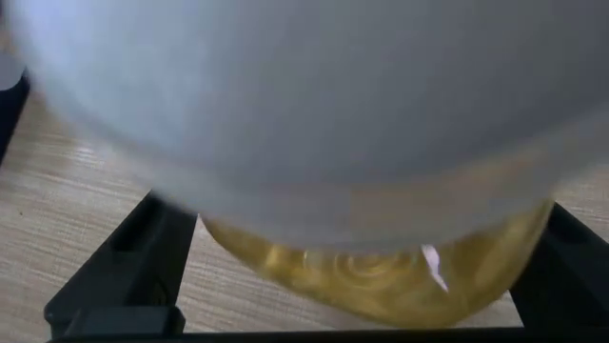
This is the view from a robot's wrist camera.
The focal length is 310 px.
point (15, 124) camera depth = 26.6 centimeters.
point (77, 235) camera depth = 22.7 centimeters.
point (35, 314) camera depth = 21.6 centimeters.
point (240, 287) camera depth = 19.3 centimeters.
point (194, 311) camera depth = 19.5 centimeters.
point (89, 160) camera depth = 24.4 centimeters.
